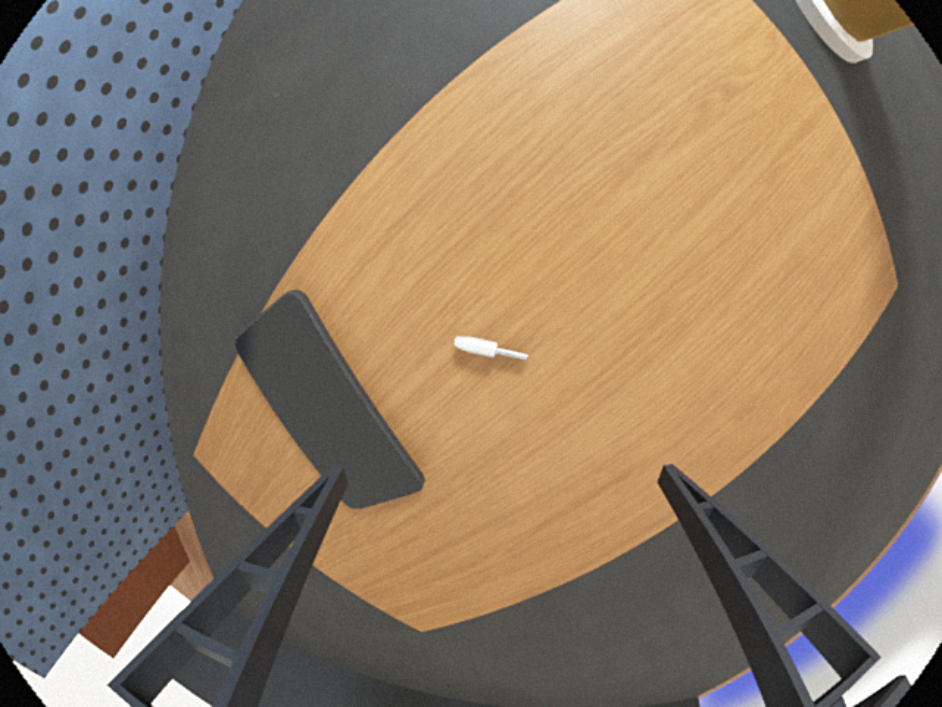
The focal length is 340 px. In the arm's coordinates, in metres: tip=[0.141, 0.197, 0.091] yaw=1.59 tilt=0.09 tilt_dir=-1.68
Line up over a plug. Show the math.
Plug: pixel (486, 348)
Going straight down, the gripper lands at: (511, 371)
Gap right in the picture ≈ -0.015 m
Gap up in the picture ≈ 0.015 m
Picture right, in the arm's axes = (cos(yaw), sin(yaw)) = (cos(1.59), sin(1.59)) = (-0.019, 1.000)
Picture up, in the arm's axes = (-sin(yaw), cos(yaw)) = (-1.000, -0.019)
Move = gap right × picture right + gap up × picture up = -0.015 × (-0.019, 1.000) + 0.015 × (-1.000, -0.019) = (-0.015, -0.015) m
Goal = tip + move = (0.141, 0.197) + (-0.015, -0.015) = (0.126, 0.182) m
Length of the move = √((-0.015)² + (-0.015)²) = 0.021 m
Lined up already (within 0.02 m)? 0.021 ≥ 0.02, so no
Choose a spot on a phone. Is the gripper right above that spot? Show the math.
Phone: pixel (324, 402)
Going straight down, the gripper lands at: (511, 371)
Gap right in the picture ≈ -0.117 m
Gap up in the picture ≈ -0.026 m
Picture right, in the arm's axes = (cos(yaw), sin(yaw)) = (cos(1.59), sin(1.59)) = (-0.019, 1.000)
Picture up, in the arm's axes = (-sin(yaw), cos(yaw)) = (-1.000, -0.019)
Move = gap right × picture right + gap up × picture up = -0.117 × (-0.019, 1.000) + (-0.026) × (-1.000, -0.019) = (0.028, -0.117) m
Goal = tip + move = (0.141, 0.197) + (0.028, -0.117) = (0.169, 0.080) m
Length of the move = √(0.028² + (-0.117)²) = 0.120 m
Lined up (within 0.02 m)? 0.120 ≥ 0.02, so no
